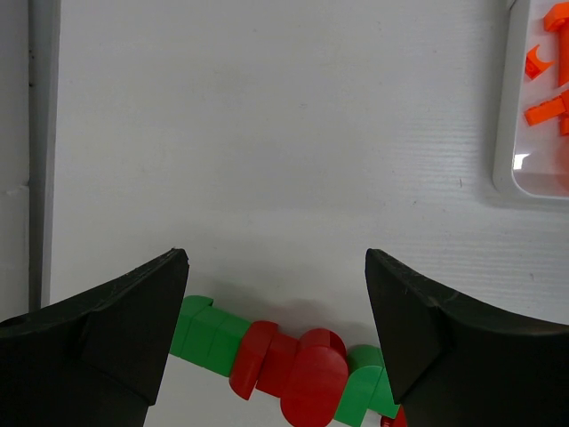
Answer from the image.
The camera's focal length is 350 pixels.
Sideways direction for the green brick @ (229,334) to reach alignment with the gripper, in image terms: right.
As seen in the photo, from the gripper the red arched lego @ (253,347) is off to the left.
